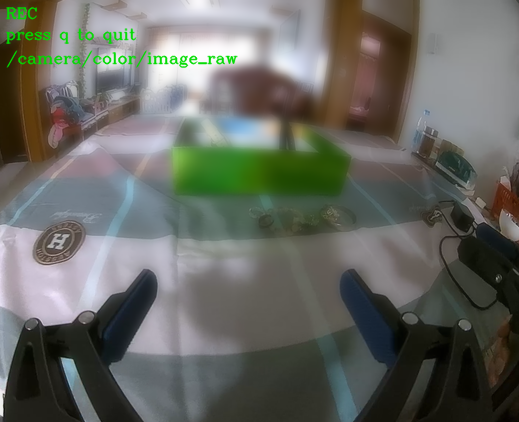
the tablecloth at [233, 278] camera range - 20.6 cm
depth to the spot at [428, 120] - 82.1 cm
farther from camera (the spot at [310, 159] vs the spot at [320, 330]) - the spot at [310, 159]
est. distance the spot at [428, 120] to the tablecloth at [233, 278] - 118.2 cm
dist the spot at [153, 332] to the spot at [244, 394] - 8.5 cm
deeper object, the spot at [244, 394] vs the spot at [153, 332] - the spot at [153, 332]
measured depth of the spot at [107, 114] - 287.9 cm
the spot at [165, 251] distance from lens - 21.8 cm
